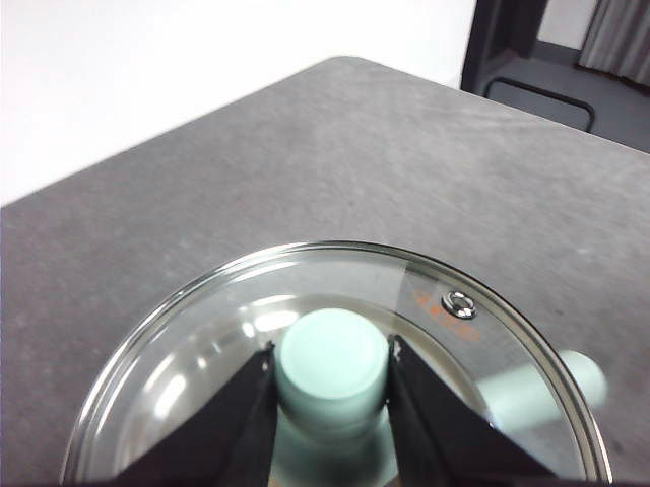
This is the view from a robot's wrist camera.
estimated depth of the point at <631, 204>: 0.570 meters.
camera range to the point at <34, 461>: 0.313 meters.
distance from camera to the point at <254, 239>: 0.488 meters.
